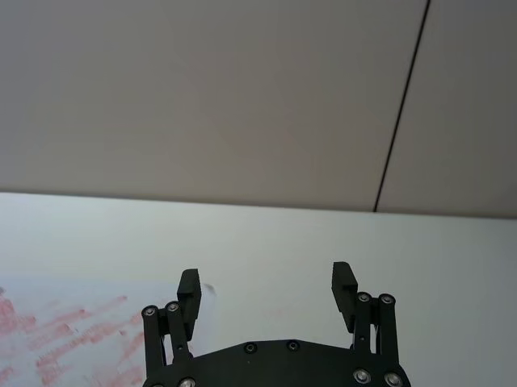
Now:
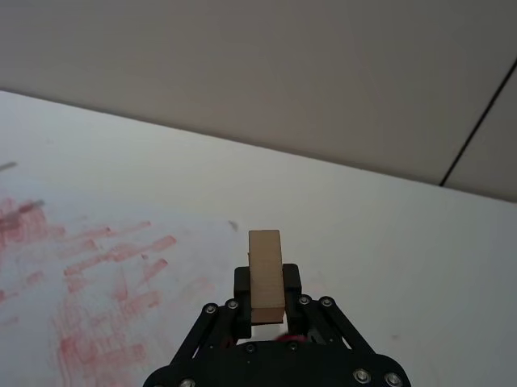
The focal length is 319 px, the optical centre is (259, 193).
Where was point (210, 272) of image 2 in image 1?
hidden
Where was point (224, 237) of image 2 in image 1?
hidden
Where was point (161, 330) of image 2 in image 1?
out of view
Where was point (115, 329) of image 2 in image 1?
out of view
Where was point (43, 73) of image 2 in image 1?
out of view
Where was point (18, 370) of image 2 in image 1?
out of view
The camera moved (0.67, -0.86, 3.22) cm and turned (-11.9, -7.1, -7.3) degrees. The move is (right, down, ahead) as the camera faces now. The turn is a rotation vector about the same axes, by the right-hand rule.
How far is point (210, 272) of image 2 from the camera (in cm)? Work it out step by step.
Match in image 1: hidden, so can't triangulate
Depth ≈ 29.1 cm
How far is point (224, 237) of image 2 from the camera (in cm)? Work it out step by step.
Match in image 1: hidden, so can't triangulate
Depth ≈ 32.0 cm
